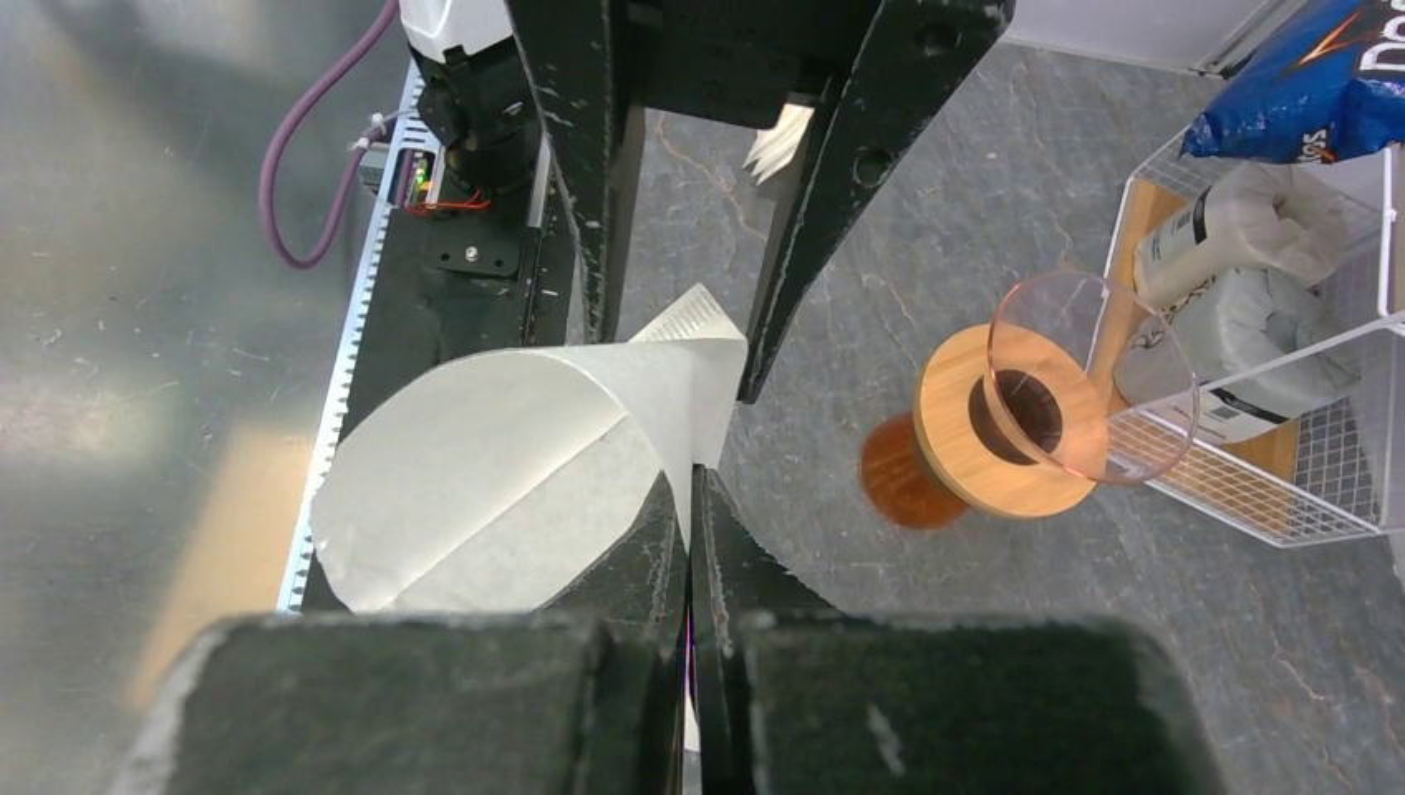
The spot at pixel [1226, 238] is 11 cm above the tabletop.
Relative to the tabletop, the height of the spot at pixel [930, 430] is 14 cm.
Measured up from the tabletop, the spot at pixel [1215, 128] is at 20 cm.
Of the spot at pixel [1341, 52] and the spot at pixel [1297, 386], the spot at pixel [1341, 52] is higher.
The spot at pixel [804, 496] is 0 cm above the tabletop.
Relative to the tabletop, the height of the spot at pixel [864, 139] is 40 cm.
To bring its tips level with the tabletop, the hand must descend 36 cm.
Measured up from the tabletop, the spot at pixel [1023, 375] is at 14 cm.
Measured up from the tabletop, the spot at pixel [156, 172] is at 0 cm.
